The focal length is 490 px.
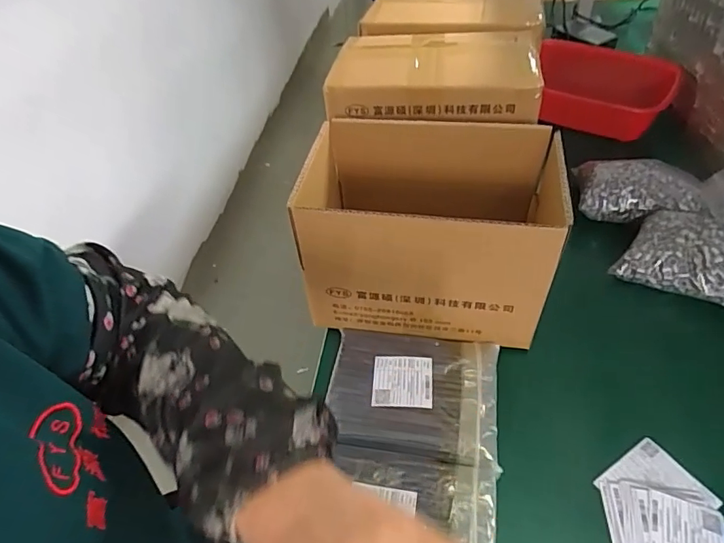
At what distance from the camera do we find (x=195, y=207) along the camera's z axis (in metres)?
2.203

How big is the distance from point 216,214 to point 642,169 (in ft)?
5.961

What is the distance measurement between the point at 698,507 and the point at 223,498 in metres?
0.443

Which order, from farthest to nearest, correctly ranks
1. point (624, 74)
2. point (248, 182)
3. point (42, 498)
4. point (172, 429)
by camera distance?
1. point (248, 182)
2. point (624, 74)
3. point (172, 429)
4. point (42, 498)

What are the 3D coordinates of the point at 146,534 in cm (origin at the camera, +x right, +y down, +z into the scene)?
(-13.5, 16.5, 30.6)

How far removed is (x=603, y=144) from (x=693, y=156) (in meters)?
0.149

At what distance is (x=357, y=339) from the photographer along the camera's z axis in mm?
592

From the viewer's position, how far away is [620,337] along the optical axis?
0.637m

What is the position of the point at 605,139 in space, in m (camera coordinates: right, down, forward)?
(0.449, -0.244, 0.898)

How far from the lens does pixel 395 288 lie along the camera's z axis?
53.3 cm

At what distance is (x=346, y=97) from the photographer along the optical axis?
24.13 inches

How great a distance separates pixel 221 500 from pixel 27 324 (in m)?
0.129

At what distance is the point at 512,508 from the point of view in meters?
0.554

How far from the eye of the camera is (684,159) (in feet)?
2.887

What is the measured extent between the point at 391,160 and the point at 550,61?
58.6 cm

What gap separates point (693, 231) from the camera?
60.8cm

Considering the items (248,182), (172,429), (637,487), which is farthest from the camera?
(248,182)

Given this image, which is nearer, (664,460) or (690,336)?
(664,460)

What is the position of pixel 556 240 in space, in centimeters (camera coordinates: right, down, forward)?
(17.5, -2.8, 44.0)

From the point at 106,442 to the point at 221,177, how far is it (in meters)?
2.063

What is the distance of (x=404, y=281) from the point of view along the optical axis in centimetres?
52.0

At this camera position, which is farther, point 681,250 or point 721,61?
point 721,61

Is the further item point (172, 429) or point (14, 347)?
point (172, 429)
